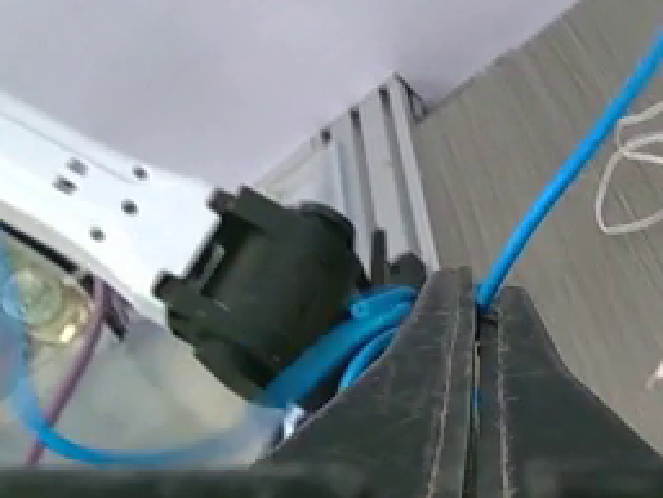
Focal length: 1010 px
Which is the far one, pixel (460, 65) or pixel (357, 328)?
Between pixel (357, 328) and pixel (460, 65), the one that lies farther from the camera is pixel (460, 65).
How far back from the lens is pixel (205, 21) (m)?
From the viewpoint of this photo, pixel (205, 21) is 0.761m away.
How far is pixel (109, 385) from where the picture was taken (m)?
From the lens, pixel (109, 385) is about 0.823m away.
